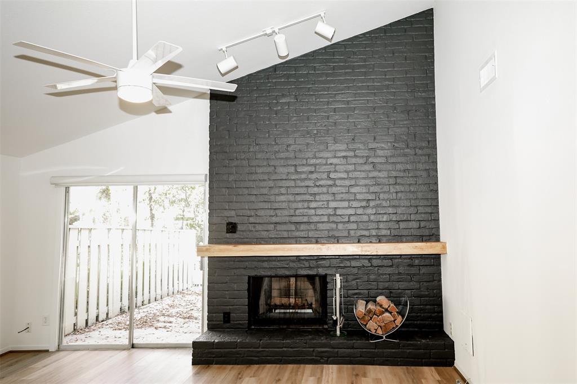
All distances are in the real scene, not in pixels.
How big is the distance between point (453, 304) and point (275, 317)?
1737 millimetres

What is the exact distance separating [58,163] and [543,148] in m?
4.63

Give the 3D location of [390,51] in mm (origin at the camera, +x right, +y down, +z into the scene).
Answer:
(1061, -1466, 4441)

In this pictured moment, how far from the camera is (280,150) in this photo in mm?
4453

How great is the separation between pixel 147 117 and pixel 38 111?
3.72ft

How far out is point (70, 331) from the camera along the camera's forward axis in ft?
15.2

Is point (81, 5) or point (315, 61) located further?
point (315, 61)

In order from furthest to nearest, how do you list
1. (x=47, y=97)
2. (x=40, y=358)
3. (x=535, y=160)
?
(x=40, y=358) > (x=47, y=97) > (x=535, y=160)

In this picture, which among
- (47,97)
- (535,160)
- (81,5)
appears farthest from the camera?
(47,97)

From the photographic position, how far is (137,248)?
4668 millimetres

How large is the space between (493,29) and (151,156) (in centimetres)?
349

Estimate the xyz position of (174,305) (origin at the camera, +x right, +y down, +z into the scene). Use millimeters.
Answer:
(-1244, 1238, 4645)

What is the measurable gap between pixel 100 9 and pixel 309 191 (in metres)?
2.47

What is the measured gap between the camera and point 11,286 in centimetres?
455

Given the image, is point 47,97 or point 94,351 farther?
point 94,351

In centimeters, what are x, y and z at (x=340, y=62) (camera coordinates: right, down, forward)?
(55, -136, 449)

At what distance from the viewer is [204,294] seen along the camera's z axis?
14.9ft

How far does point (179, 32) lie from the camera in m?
3.34

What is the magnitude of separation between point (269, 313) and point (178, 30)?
2814 millimetres

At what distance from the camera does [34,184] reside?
15.4 ft

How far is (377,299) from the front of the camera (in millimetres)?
4008

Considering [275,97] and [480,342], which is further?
[275,97]

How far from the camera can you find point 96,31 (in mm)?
2928
